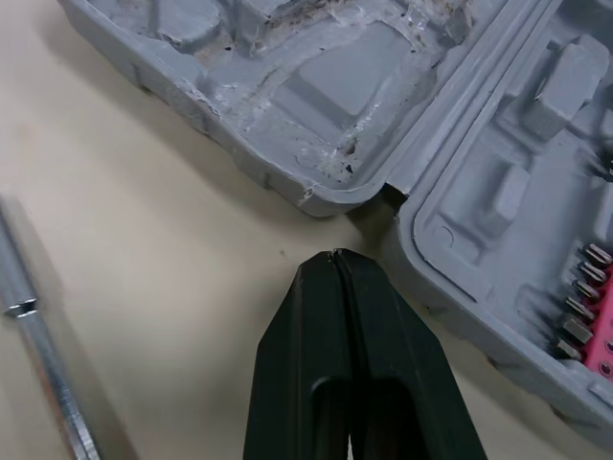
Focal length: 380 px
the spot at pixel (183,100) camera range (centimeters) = 10.9
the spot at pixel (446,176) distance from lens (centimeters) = 10.8
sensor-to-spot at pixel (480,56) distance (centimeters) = 12.9
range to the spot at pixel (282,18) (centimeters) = 12.8
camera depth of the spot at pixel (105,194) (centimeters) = 11.4
